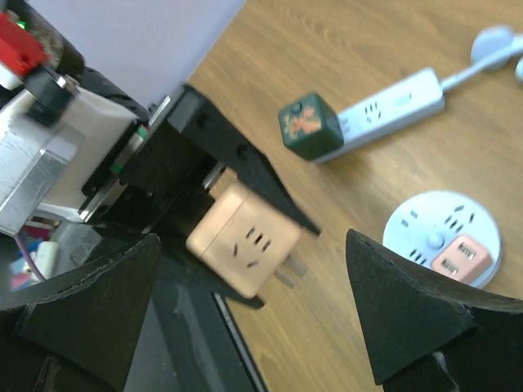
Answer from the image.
If the picture were mirrored horizontally, on which side of the white power strip at (417, 97) would the dark green cube socket at (309, 124) show up, right or left? -> right
If a laser pointer's dot moved from the dark green cube socket at (309, 124) to the white power strip at (417, 97) on a screen displaying this picture, would it travel left or right? -> right
Lowering the maximum range of a depth filter until one of the dark green cube socket at (309, 124) or the cream cube socket at (242, 238) is dropped, which goes first? -> the dark green cube socket
With y growing downward, would a filter keeping objects whose y is greater than the y of the cream cube socket at (242, 238) keep the dark green cube socket at (309, 124)? -> no
Should the photographer's focus distance for the cream cube socket at (242, 238) be set farther or nearer compared with that for the dark green cube socket at (309, 124)? -> nearer
